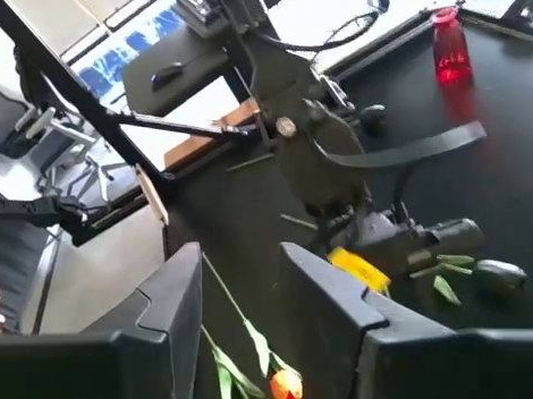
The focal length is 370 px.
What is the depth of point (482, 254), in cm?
43.1
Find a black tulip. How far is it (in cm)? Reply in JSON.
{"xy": [501, 278], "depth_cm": 37.5}
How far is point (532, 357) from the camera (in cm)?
3.6
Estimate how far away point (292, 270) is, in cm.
9.1
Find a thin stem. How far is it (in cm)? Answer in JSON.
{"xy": [223, 289], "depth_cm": 60.3}
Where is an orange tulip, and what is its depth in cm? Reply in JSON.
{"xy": [289, 380], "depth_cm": 42.6}
